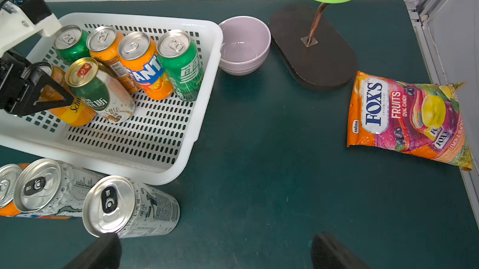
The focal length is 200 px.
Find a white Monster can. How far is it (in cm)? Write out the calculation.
Location: (127, 208)
Edge pixels: (129, 237), (132, 180)
Apparent size = sqrt((132 - 129)**2 + (237 - 180)**2) = 57 px
Actual size ~ 5.6 cm
Depth = focal length * actual size / apparent size = 200 * 5.6 / 57 = 19.6 cm
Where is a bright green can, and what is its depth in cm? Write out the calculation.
Location: (177, 48)
Edge pixels: (166, 74), (198, 57)
Apparent size = sqrt((198 - 166)**2 + (74 - 57)**2) = 36 px
Actual size ~ 5.8 cm
Depth = focal length * actual size / apparent size = 200 * 5.8 / 36 = 32.2 cm
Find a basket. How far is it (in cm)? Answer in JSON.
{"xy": [141, 149], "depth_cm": 38.0}
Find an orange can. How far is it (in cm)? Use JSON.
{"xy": [137, 47], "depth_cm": 32.4}
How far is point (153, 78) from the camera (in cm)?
35.6
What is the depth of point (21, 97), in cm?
27.7
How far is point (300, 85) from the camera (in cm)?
40.0
